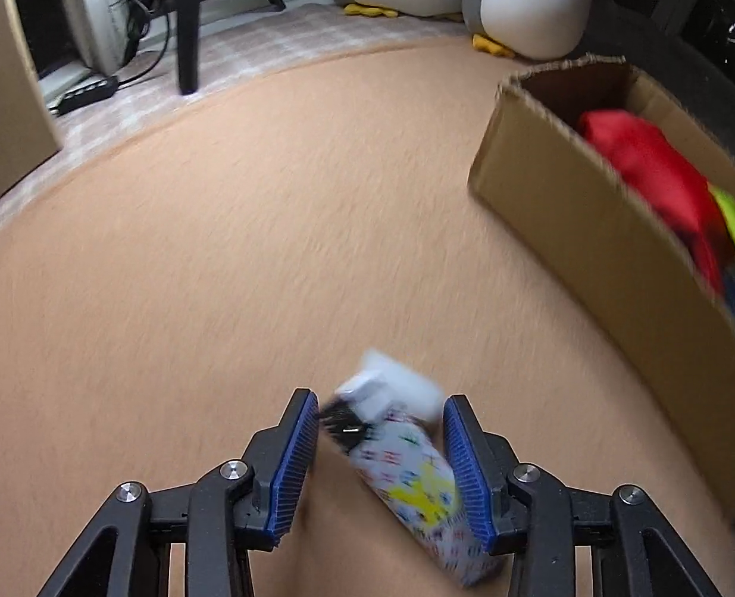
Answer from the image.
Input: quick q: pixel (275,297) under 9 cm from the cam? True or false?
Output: False.
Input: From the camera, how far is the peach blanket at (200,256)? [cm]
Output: 15.3 cm.
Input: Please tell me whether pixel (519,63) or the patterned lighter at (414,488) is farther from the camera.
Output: Pixel (519,63).
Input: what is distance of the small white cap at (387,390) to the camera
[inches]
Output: 4.7 in.
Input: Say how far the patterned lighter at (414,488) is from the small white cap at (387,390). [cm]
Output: 3.4 cm.
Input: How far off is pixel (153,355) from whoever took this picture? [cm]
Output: 13.1 cm.
